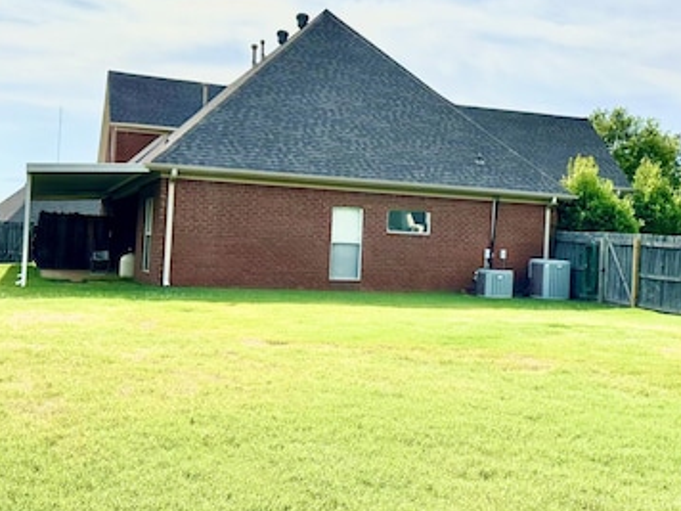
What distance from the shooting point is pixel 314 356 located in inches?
335

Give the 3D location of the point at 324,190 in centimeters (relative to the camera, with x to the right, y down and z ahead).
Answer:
(-36, -148, 2001)

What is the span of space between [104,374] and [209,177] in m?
12.1

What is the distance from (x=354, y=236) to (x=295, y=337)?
10.6 metres

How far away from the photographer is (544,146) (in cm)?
3265

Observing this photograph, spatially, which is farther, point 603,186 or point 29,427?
point 603,186

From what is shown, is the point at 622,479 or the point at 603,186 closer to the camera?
the point at 622,479

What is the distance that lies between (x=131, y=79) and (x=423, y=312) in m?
24.5

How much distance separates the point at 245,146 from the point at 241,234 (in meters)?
1.95

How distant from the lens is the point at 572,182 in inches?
874

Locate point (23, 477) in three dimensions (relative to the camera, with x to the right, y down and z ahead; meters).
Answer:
(-1.61, 1.13, 4.74)

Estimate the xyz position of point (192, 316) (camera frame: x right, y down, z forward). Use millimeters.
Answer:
(-1990, 817, 12217)

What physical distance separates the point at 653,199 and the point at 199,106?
746 inches

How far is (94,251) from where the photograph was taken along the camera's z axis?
85.2 feet

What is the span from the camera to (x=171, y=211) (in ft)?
62.4

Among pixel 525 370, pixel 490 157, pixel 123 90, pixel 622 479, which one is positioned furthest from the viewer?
pixel 123 90

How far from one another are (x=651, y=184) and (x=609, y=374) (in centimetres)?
1733

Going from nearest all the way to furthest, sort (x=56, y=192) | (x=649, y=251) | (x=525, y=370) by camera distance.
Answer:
(x=525, y=370) → (x=649, y=251) → (x=56, y=192)

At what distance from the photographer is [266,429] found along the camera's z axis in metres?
5.69

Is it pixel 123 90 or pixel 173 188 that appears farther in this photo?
pixel 123 90

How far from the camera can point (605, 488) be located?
4.60m

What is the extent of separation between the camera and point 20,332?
33.1 ft

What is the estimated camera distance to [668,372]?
805 centimetres
